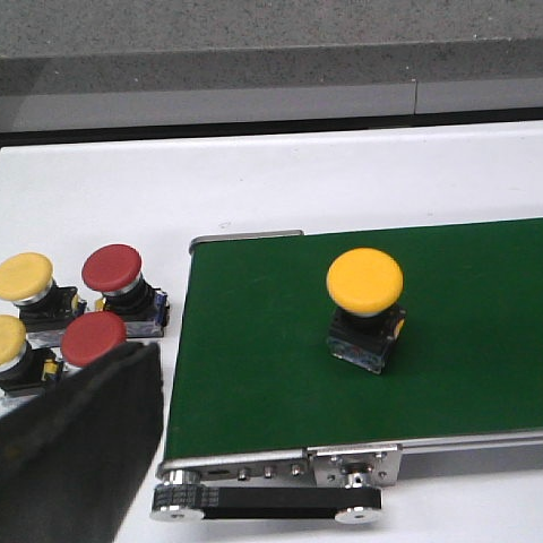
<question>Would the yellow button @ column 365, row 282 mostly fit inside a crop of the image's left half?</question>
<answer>No</answer>
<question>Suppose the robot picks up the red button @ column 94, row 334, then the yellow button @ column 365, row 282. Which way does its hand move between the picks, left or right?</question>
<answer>Right</answer>
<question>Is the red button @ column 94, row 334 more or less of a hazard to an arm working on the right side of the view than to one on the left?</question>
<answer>Less</answer>
